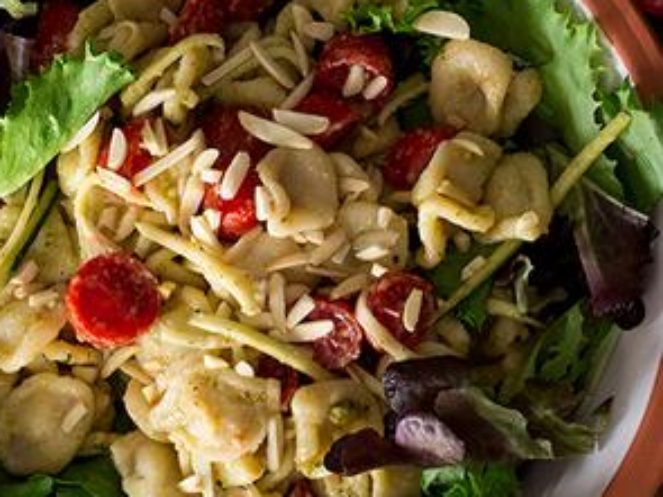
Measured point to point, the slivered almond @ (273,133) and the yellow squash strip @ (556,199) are 6.5 cm apart.
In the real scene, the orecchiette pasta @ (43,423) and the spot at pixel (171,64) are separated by 8.5 cm, point to point.
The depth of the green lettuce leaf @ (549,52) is 53.1 cm.
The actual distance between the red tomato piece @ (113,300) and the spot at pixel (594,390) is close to 11.1 cm.
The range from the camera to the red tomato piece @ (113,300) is 51.9 cm.
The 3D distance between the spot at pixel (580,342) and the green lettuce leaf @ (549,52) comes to 6.5 cm.
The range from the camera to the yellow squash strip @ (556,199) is 52.8 cm.
